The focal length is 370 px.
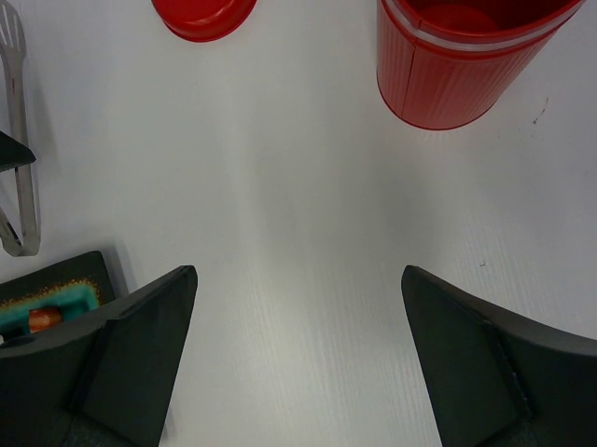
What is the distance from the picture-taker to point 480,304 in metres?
0.100

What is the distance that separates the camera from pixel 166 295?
0.387 feet

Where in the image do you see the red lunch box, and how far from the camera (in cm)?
(457, 74), 19.9 cm

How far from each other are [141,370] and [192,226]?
0.262m

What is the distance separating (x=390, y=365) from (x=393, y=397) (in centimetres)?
2.7

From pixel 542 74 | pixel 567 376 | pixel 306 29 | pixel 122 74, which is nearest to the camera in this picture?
pixel 567 376

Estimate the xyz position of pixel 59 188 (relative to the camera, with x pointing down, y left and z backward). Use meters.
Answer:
(-0.042, 0.259, -0.385)

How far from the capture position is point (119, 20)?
1.221 feet

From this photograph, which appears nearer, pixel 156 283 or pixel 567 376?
pixel 567 376

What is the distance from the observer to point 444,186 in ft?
0.994

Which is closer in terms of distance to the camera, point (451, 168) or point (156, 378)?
point (156, 378)

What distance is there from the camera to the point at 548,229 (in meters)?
0.286

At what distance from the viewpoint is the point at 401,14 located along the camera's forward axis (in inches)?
6.90

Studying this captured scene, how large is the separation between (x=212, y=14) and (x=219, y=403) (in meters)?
0.360

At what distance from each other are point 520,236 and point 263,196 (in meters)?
0.218

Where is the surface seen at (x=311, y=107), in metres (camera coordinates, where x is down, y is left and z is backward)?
(-0.108, -0.008, -0.328)

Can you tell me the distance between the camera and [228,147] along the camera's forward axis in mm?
344

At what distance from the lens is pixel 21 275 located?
1.293ft
